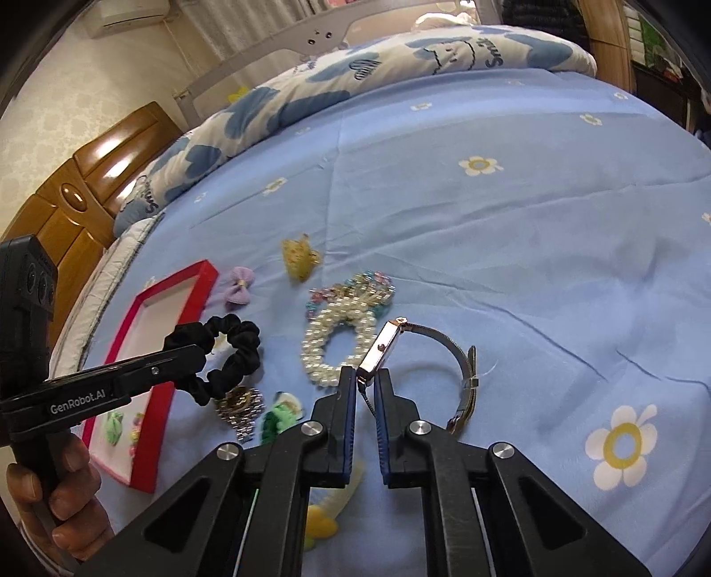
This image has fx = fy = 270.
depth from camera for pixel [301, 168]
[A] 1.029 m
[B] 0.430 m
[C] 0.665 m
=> B
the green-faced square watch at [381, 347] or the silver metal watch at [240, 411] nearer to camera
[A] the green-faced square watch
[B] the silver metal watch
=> A
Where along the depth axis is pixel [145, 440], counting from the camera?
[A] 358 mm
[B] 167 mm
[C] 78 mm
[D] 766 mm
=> B
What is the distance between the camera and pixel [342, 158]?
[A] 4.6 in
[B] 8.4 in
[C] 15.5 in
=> C
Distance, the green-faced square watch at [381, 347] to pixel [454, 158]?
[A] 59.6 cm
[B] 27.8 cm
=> B
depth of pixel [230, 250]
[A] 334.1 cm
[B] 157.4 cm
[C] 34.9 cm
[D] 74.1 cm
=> C
